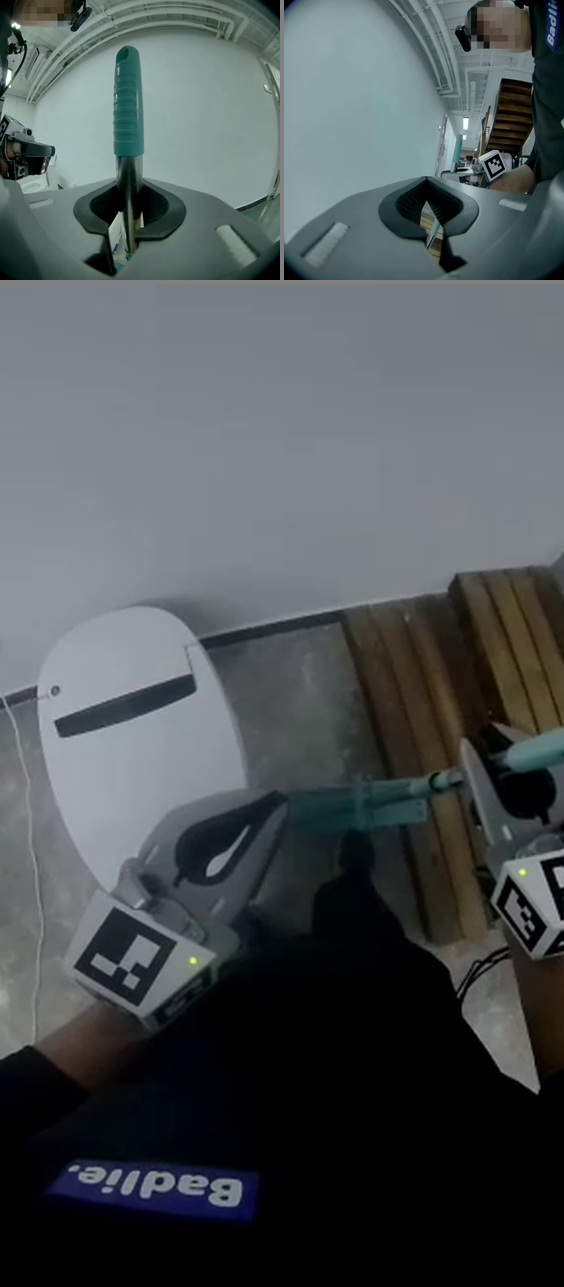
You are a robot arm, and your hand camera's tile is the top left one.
When the metal shaft at pixel [128, 186] and the spot at [112, 163] are compared by camera distance, the farther is the spot at [112, 163].
Going straight from the metal shaft at pixel [128, 186] to the spot at [103, 101] covers 92.4 centimeters.
Between the spot at [72, 111] and the spot at [169, 138], the nearer to the camera turns out to be the spot at [169, 138].
Relative to the camera, the spot at [103, 101] sits at a depth of 78.8 centimeters.
The z-distance from the camera to the spot at [76, 82] is 91.8 centimeters.
